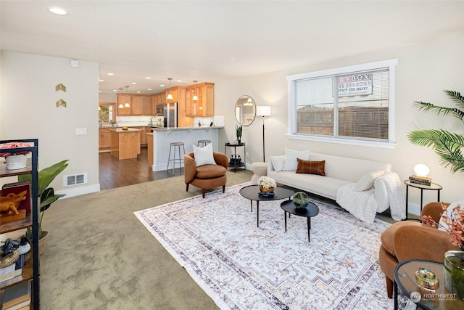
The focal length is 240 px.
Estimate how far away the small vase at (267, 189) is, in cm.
331.9
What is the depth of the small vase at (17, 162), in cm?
163.3
